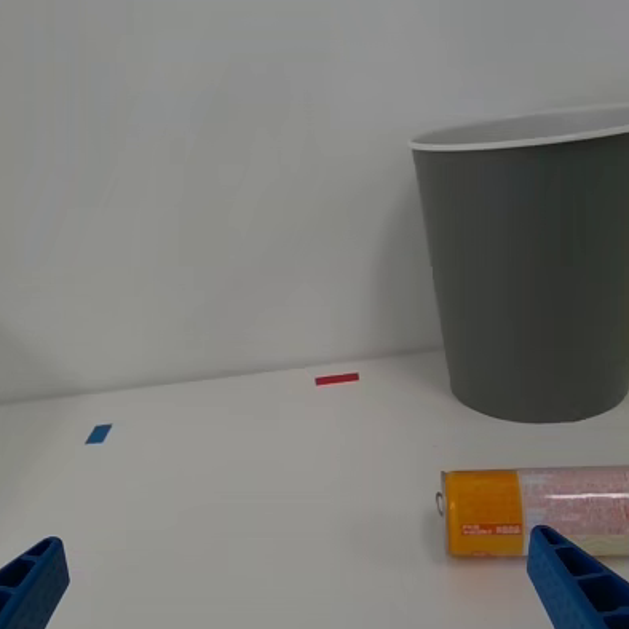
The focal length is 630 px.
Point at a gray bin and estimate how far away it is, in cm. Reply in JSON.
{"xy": [540, 261], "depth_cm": 45.4}
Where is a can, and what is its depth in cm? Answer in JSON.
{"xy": [615, 508], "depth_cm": 35.3}
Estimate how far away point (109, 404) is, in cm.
68.5
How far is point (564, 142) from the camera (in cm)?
40.4
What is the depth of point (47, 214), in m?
0.63
